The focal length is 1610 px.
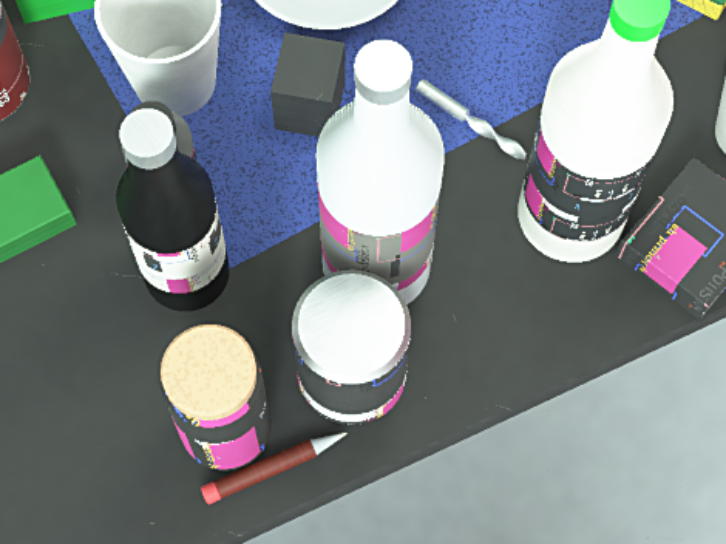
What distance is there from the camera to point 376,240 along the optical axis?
97.9 centimetres

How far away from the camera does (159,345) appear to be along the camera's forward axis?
43.47 inches

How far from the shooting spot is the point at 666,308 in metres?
1.115

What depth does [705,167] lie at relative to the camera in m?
1.118

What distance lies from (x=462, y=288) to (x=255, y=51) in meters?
0.236

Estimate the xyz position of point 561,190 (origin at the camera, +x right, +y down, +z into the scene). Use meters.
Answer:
(0.126, -0.052, 1.021)

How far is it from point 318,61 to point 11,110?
0.228 meters

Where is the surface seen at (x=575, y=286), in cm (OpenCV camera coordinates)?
(14.8, 1.0, 112.0)

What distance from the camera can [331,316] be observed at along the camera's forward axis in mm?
996

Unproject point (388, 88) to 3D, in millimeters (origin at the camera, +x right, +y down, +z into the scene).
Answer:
(13, -96, 837)

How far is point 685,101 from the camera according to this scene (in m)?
1.168

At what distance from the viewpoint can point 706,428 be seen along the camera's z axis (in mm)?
1713

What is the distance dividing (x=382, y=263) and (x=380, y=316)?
39mm

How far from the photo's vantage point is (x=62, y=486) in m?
1.071

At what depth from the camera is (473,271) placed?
1.123 m

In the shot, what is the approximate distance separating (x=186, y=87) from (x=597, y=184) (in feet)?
0.983
